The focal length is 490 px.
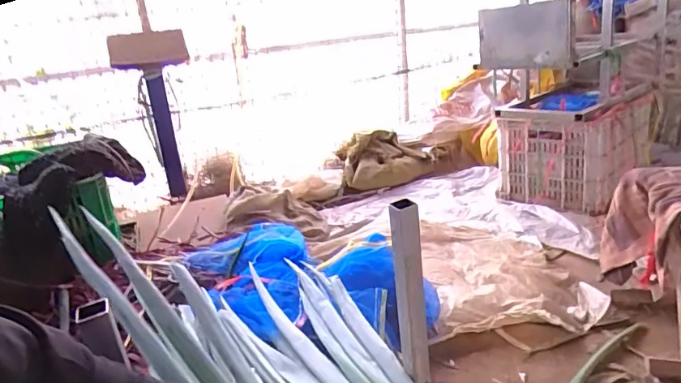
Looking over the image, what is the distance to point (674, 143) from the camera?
1.893m

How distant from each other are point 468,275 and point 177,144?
1009 millimetres

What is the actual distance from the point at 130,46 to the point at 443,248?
1.101 metres

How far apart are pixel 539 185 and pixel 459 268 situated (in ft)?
1.800

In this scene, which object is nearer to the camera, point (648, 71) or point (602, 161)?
point (602, 161)

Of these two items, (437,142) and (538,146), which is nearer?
(538,146)

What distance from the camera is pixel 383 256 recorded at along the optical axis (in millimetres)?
1110

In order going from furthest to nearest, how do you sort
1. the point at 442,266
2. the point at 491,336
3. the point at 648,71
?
1. the point at 648,71
2. the point at 442,266
3. the point at 491,336

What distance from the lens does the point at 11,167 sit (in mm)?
1375

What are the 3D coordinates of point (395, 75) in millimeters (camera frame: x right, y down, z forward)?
(204, -431, 1813)

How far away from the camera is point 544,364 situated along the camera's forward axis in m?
0.954

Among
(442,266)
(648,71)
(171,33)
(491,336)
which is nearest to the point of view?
(491,336)

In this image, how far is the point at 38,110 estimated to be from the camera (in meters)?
1.471

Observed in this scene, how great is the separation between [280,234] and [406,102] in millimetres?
979

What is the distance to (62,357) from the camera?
33.8cm

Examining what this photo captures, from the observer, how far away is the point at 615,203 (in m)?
1.059

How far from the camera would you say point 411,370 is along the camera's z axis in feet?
2.080

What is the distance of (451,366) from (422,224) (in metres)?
0.599

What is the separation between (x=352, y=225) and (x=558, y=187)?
69.7 centimetres

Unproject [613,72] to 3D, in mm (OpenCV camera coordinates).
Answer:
(836, -364, 1490)

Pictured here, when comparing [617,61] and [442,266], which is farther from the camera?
[617,61]

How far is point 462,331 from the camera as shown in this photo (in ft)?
3.414

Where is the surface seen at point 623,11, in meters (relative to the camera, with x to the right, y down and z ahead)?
(1.019, -0.648, 1.754)
